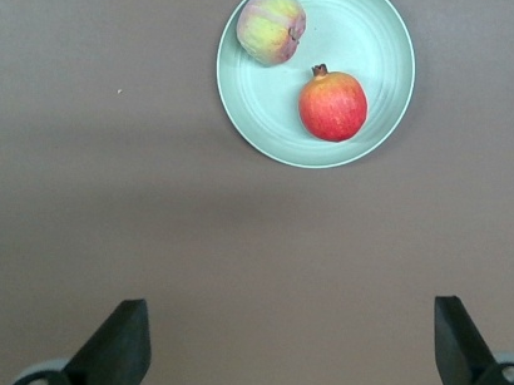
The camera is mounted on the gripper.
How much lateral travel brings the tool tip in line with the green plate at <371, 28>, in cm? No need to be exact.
My estimate is 7 centimetres to the right.
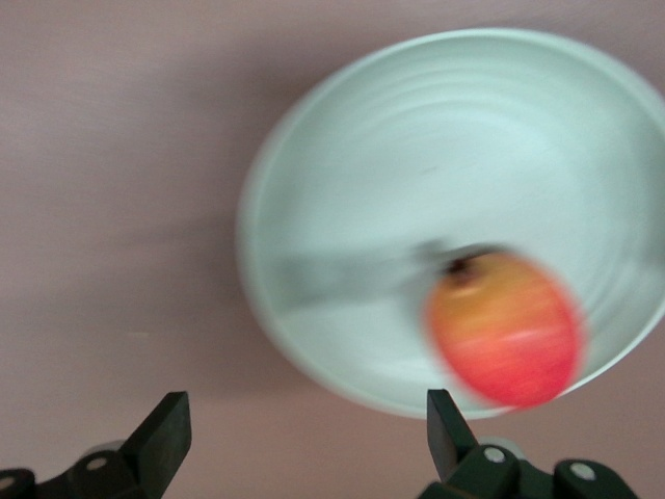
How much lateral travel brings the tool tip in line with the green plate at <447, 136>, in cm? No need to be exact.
My estimate is 7 centimetres to the right.
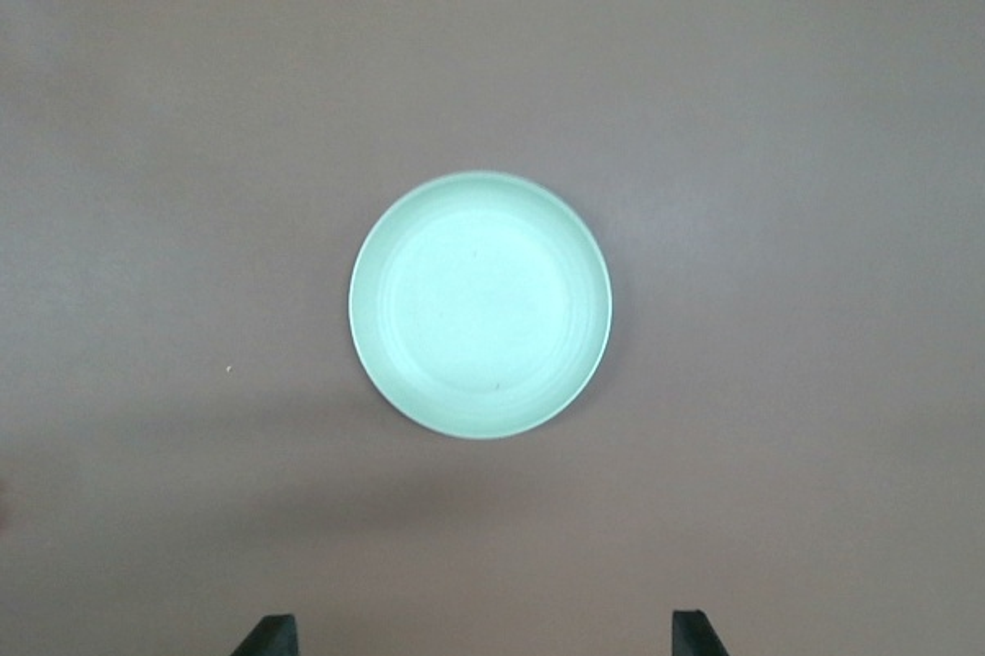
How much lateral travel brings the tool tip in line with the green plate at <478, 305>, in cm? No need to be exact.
My estimate is 3 centimetres to the left.
